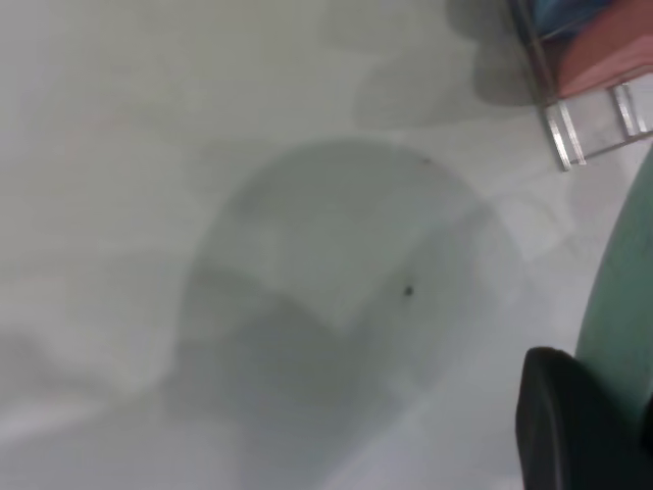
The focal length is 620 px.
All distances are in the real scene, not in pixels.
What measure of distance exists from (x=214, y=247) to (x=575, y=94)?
0.247 meters

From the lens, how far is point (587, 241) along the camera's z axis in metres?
0.358

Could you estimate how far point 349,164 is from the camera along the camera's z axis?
26.8 centimetres

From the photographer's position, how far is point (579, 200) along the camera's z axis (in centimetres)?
36.1

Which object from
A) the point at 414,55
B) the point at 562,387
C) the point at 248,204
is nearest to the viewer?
the point at 562,387

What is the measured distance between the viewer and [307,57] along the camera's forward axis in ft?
0.868

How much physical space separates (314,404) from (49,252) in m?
0.109

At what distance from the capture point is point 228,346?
0.727 ft

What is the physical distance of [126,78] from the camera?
0.708ft

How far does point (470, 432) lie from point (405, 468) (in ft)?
0.135

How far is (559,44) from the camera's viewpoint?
323mm

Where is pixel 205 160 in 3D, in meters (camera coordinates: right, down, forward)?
(-0.047, -0.033, 0.228)

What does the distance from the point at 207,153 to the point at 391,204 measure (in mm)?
88

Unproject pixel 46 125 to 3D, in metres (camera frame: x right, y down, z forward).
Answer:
(-0.090, -0.040, 0.197)

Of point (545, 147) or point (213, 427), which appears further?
point (545, 147)

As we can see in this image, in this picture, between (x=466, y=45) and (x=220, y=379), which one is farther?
(x=466, y=45)

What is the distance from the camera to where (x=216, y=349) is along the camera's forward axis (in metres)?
0.219

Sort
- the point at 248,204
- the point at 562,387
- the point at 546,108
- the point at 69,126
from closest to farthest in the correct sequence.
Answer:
1. the point at 562,387
2. the point at 69,126
3. the point at 248,204
4. the point at 546,108

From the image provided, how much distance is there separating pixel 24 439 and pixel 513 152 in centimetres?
26.2

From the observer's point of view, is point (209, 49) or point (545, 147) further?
point (545, 147)

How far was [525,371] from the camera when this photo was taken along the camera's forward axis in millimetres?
125

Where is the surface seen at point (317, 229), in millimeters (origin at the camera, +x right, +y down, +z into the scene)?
(-6, -9, 253)

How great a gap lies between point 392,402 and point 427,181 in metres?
0.104
